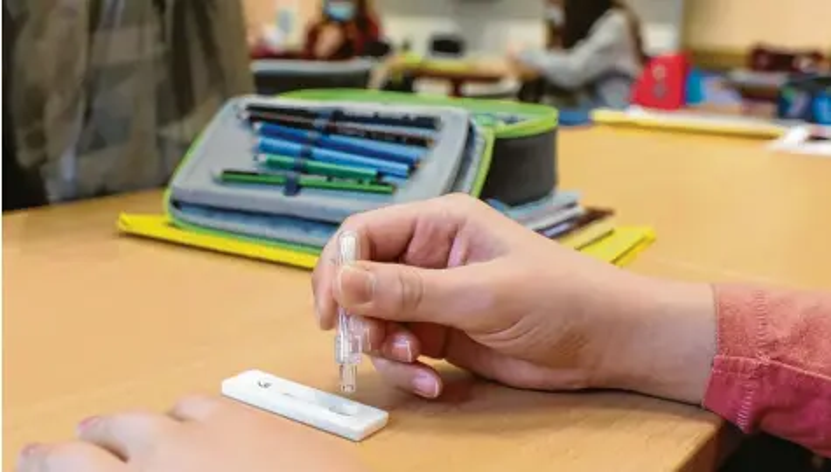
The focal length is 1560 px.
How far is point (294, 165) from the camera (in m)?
0.952
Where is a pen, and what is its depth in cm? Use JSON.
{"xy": [349, 116], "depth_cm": 95.8}
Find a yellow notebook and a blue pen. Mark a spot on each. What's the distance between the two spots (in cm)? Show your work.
Yellow notebook: at (259, 250), depth: about 92.2 cm
Blue pen: at (342, 142), depth: about 94.4 cm
Gap across the image: about 8.1 cm
Depth gap = 94.4 - 92.2 = 2.2 cm
Total distance = sqrt(gap across the image^2 + depth gap^2) = sqrt(8.1^2 + 2.2^2) = 8.4 cm
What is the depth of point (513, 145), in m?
0.952
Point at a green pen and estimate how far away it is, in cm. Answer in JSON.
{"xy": [305, 182], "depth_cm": 93.9}
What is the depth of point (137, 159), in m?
1.137
